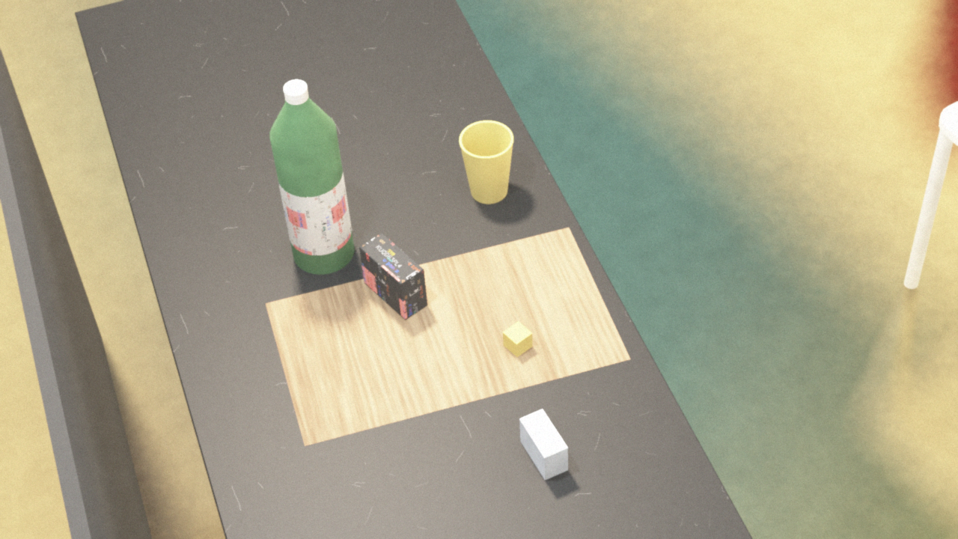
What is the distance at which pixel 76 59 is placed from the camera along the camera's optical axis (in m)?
3.820

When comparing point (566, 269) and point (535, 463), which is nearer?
point (535, 463)

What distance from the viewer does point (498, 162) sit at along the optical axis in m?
2.237

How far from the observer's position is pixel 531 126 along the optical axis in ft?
11.788

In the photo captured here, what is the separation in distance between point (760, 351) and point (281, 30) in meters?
1.172

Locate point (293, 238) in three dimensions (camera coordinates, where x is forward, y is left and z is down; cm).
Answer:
(219.9, 25.8, -4.3)

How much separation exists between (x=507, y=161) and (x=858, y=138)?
1508 millimetres

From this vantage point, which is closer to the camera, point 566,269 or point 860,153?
point 566,269

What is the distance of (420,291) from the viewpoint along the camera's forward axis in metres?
2.153

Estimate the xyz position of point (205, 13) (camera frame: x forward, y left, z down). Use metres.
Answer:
(2.631, 0.454, -0.425)

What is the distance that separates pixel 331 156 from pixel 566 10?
6.173 feet

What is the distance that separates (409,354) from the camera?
2.128m

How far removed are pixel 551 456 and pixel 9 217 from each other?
2.465 feet

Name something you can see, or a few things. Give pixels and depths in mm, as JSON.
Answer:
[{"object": "box", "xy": [394, 276], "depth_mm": 2121}, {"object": "bottle", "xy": [311, 183], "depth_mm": 2098}]

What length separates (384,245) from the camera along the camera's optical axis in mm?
2159

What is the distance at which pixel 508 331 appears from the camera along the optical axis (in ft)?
6.927

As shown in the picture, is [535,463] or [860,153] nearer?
[535,463]

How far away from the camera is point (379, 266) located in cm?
213.8
